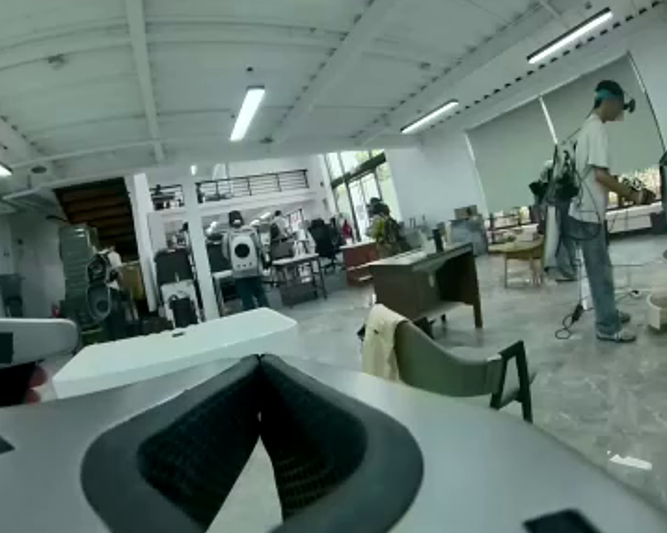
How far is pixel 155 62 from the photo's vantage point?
1.75 m

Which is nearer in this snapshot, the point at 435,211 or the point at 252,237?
the point at 252,237

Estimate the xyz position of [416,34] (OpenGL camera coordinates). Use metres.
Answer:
(1.001, 2.349, -2.395)

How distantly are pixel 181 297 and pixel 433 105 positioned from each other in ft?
16.07

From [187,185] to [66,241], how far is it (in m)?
2.21

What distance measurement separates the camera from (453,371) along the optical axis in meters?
0.83

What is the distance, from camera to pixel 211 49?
6.112 feet

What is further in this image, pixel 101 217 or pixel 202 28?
pixel 101 217

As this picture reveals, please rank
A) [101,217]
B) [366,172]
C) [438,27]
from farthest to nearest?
[366,172], [101,217], [438,27]

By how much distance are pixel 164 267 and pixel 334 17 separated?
13.166ft

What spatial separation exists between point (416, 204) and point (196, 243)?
4113mm

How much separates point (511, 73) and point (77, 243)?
734.2 centimetres

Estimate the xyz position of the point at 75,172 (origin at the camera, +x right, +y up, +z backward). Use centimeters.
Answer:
(-382.2, 132.9, -292.8)

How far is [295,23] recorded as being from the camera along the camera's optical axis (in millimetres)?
1864

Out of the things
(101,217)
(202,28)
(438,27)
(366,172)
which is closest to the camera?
(202,28)

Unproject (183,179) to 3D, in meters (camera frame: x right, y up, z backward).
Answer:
(-2.308, 1.330, -3.804)

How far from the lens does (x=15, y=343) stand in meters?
0.10

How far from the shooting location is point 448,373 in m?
0.84

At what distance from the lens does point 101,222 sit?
3715mm

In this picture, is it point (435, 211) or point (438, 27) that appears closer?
point (438, 27)

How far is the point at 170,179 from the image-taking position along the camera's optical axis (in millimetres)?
4192

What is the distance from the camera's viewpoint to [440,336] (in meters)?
2.54

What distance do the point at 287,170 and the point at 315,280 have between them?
2174mm
